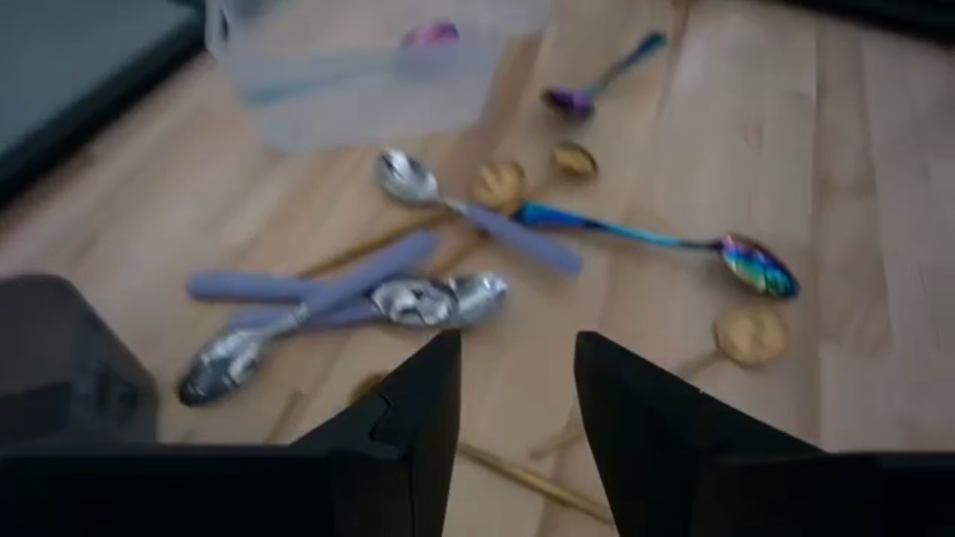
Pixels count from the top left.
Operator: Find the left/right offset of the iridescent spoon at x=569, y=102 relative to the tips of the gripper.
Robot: right 61 mm
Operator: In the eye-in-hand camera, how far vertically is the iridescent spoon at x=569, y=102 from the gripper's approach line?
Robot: up 52 mm
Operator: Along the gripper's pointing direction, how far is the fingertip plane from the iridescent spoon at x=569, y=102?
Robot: 324 mm
